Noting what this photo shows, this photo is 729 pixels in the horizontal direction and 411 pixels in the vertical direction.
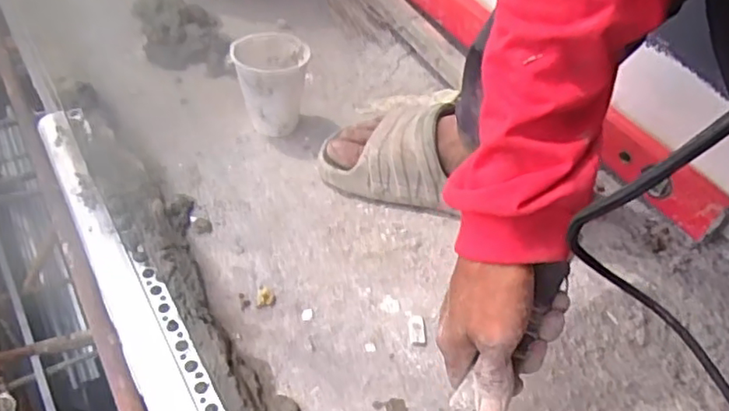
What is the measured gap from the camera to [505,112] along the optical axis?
338 mm

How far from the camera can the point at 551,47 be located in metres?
0.327

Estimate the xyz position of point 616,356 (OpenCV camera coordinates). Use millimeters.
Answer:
(210, 126, 507)

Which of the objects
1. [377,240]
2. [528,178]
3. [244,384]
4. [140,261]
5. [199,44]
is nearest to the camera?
[528,178]

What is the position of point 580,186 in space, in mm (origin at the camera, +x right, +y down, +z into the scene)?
(121, -11, 343)

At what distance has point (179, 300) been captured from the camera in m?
0.497

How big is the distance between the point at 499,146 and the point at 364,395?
233mm

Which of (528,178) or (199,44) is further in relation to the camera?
(199,44)

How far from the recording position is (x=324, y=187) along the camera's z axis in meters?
0.612

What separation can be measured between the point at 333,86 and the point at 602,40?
0.463 meters

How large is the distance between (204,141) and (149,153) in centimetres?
5.9

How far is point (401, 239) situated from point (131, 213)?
0.819ft

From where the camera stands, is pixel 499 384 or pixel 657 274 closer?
pixel 499 384

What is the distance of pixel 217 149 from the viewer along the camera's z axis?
66.0cm

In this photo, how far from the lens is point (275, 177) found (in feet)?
2.051

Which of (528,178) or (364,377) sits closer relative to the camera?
(528,178)

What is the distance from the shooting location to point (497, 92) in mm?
344

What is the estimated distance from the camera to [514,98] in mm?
336

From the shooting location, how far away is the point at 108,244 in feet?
1.763

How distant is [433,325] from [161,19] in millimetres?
555

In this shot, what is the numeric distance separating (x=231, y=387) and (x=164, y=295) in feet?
0.336

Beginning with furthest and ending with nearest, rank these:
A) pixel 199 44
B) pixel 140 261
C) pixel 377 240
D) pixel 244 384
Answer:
pixel 199 44, pixel 377 240, pixel 140 261, pixel 244 384

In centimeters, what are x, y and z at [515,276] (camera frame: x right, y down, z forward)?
(8.5, 4.0, 34.3)
